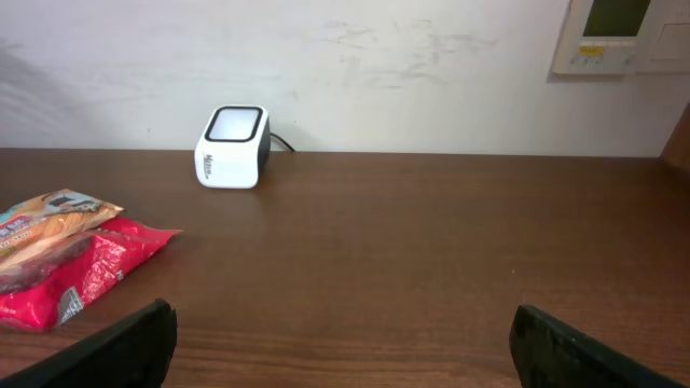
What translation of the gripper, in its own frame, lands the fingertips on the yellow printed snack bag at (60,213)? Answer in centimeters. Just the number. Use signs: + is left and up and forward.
29.9, -10.1, 25.0
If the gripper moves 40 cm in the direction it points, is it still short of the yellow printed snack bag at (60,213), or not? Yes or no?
no
